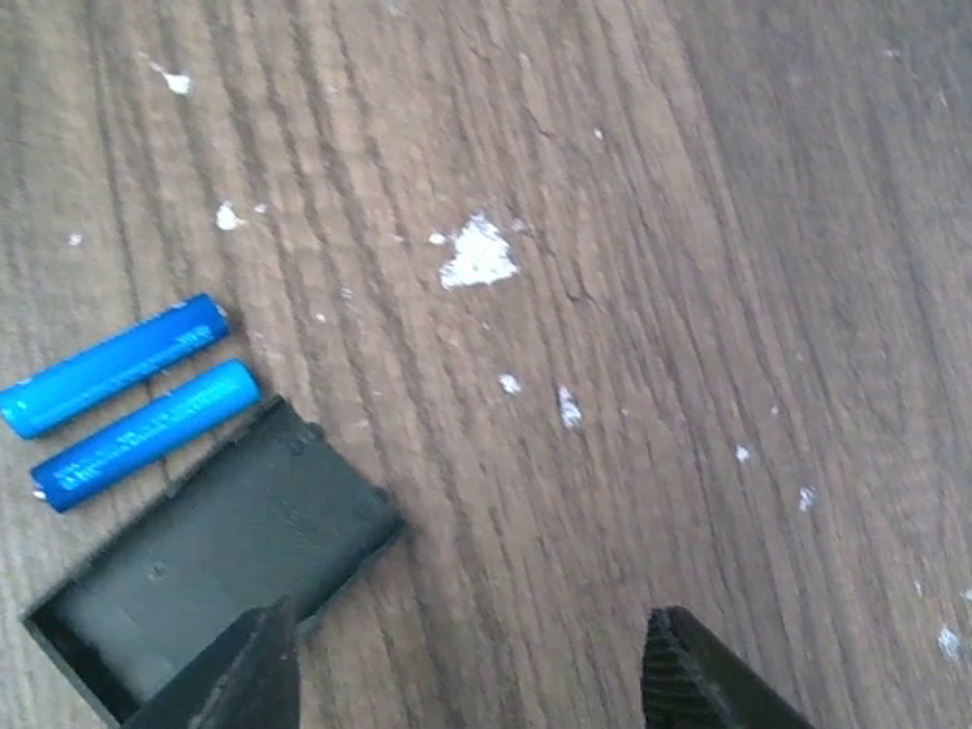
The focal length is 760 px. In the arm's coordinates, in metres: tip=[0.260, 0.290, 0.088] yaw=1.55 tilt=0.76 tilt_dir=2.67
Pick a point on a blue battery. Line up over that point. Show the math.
Blue battery: at (72, 386)
Spot straight below the gripper: (372, 613)
Offset right in the image ≈ -0.061 m
Offset up in the image ≈ 0.043 m
Image right, in the arm's axes = (cos(yaw), sin(yaw)) = (cos(1.55), sin(1.55)) = (0.021, 1.000)
Image up, in the arm's axes = (-sin(yaw), cos(yaw)) = (-1.000, 0.021)
Move = offset right * image right + offset up * image up = -0.061 * (0.021, 1.000) + 0.043 * (-1.000, 0.021) = (-0.044, -0.060) m
Goal = tip + move = (0.260, 0.290) + (-0.044, -0.060) = (0.216, 0.230) m
Length of the move = sqrt((-0.044)^2 + (-0.060)^2) = 0.074 m
Lined up before the move (within 0.02 m)? 0.074 >= 0.02, so no
